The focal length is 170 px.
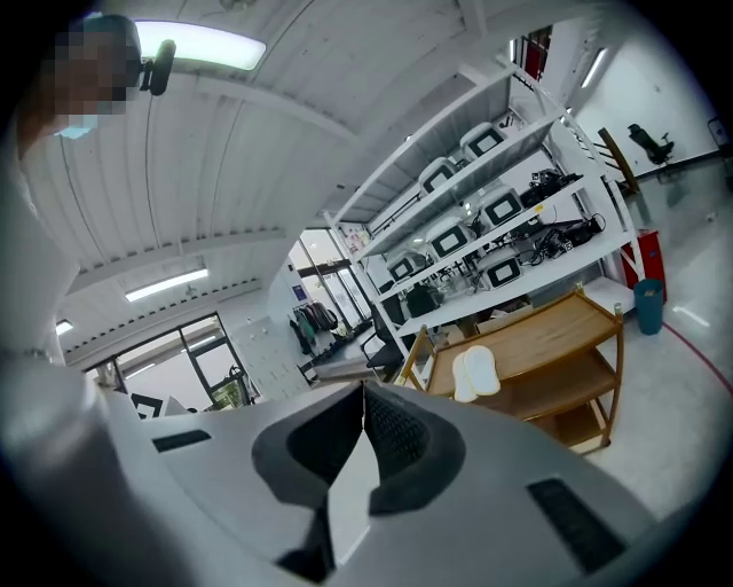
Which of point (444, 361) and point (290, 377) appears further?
point (290, 377)

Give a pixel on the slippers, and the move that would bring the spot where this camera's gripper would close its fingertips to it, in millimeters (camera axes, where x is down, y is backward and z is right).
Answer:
[475, 370], offset (164, -348, 344)

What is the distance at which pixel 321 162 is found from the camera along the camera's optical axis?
1.818 meters

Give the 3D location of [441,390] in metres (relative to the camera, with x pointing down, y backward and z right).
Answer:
(0.312, -0.529, 0.262)

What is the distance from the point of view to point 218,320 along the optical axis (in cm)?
329.3

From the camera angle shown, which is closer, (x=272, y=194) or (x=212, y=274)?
(x=272, y=194)

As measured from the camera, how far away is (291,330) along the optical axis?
4.079 metres

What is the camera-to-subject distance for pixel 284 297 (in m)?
4.319

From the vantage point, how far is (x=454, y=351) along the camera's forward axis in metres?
0.690

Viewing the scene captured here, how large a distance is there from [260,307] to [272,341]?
1.011 metres

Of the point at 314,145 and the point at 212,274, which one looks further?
the point at 212,274

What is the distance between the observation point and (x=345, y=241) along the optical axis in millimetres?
1547

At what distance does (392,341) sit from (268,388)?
2731mm

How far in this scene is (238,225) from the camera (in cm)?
204.6

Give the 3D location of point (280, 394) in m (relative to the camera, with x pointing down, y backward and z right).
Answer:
(1.920, -3.039, -1.708)

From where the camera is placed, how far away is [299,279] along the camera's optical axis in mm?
4830

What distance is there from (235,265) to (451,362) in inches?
147.34

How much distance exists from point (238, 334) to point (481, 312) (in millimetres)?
3887
